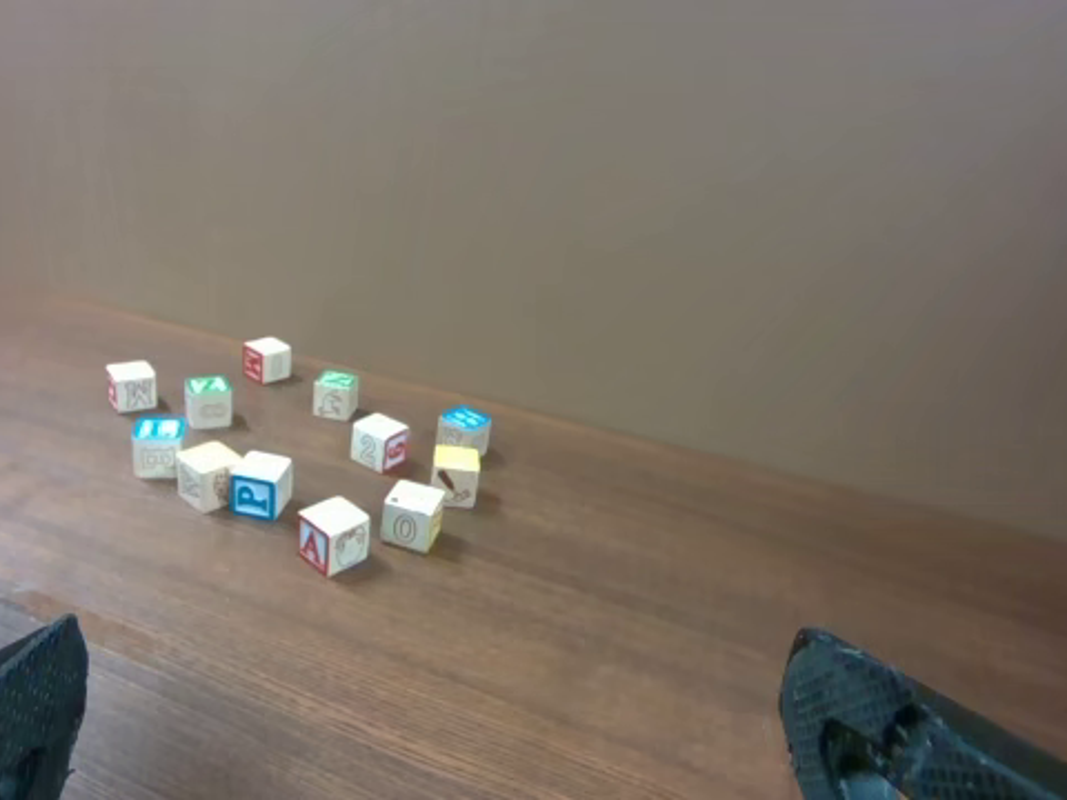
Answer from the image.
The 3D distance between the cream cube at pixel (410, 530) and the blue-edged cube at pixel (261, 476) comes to 95 millimetres.
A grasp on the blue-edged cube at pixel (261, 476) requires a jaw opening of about 36 millimetres.
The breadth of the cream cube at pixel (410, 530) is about 36 millimetres.
